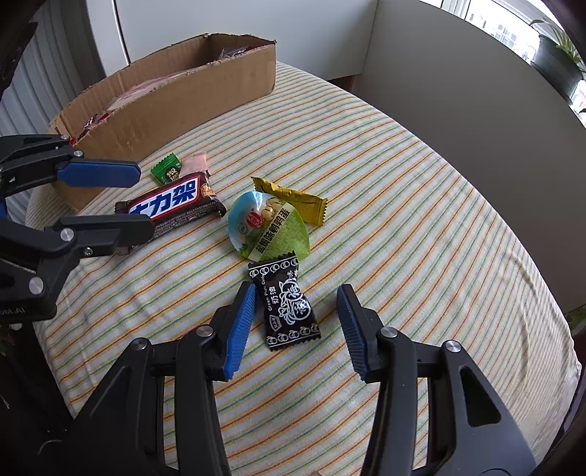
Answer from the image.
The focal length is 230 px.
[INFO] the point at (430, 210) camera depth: 6in
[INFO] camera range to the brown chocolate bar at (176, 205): 5in
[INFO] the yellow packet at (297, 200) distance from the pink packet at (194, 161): 4in
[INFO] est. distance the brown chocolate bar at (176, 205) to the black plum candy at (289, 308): 4in
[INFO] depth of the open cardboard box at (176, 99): 6in
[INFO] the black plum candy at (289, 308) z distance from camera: 4in
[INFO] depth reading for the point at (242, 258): 5in
